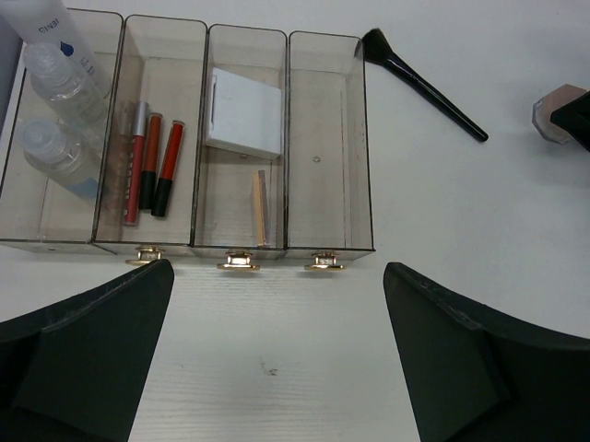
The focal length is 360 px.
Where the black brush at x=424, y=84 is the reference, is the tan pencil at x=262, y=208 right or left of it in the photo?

left

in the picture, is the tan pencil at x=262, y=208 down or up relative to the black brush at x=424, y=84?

down

